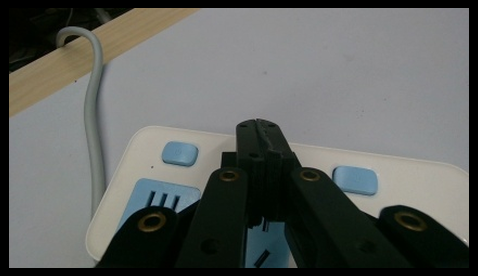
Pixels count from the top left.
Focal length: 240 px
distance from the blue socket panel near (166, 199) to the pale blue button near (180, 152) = 24 mm
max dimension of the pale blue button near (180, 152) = 18 mm
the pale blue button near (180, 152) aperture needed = 11 mm
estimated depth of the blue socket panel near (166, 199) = 110 mm
